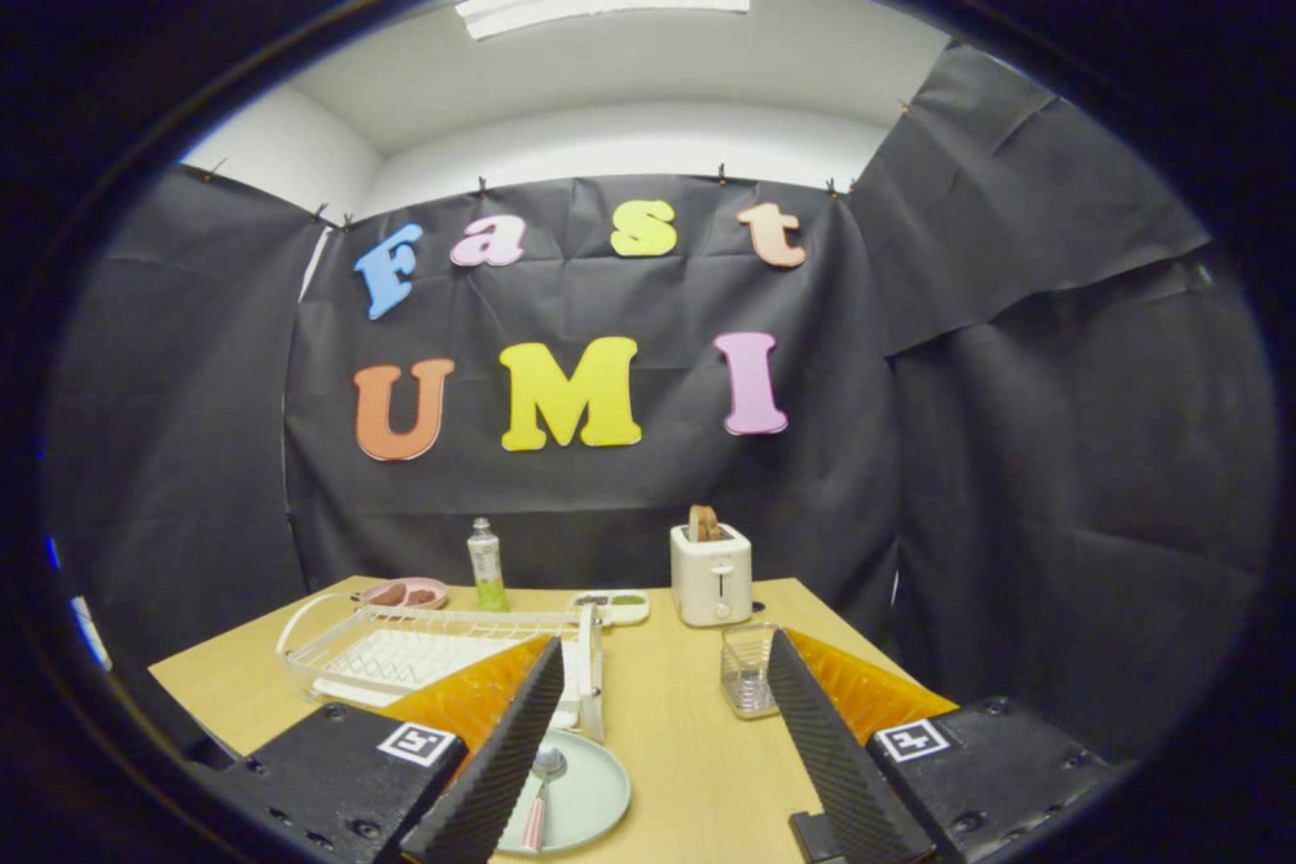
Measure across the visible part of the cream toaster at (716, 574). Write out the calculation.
Actual size ≈ 13.5 cm
Edge pixels: (670, 576), (749, 573)
Size in the image = √((749 - 670)² + (576 - 573)²) = 79 px
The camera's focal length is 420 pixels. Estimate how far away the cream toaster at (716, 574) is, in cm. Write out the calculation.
Distance = focal length · actual size / size in the image = 420 · 13.5 / 79 = 71.8 cm
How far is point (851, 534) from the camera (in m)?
1.034
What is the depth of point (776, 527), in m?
1.049
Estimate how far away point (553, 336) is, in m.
1.003
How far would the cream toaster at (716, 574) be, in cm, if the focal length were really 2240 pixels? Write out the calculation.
Distance = focal length · actual size / size in the image = 2240 · 13.5 / 79 = 382.8 cm
